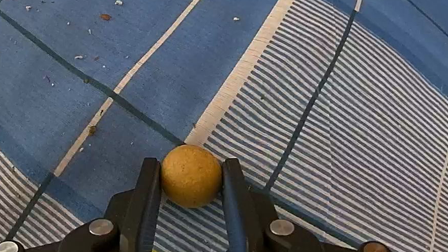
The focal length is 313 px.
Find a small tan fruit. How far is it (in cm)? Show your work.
Position in the image: (190, 176)
Endpoints: (191, 144), (191, 207)
Size in the image = 207 - 144 = 63 px
Real size ≈ 2.4 cm
Distance from the camera = focal length * real size / size in the image = 313 * 2.4 / 63 = 11.9 cm
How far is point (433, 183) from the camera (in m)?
0.12
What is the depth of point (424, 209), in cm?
12.0
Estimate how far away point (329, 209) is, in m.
0.12
